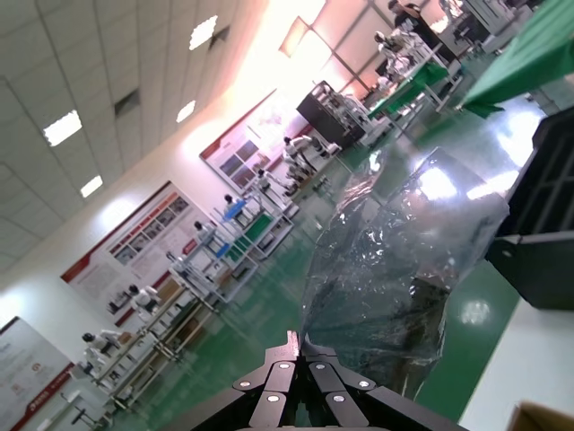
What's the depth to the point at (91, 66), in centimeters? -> approximately 441.5 cm
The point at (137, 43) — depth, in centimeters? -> approximately 480.9 cm
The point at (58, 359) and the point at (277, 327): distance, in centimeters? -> approximately 536.0 cm
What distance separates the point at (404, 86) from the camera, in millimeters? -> approximately 5481 mm
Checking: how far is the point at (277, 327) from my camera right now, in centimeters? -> approximately 367.2 cm
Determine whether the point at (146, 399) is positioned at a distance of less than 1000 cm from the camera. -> yes
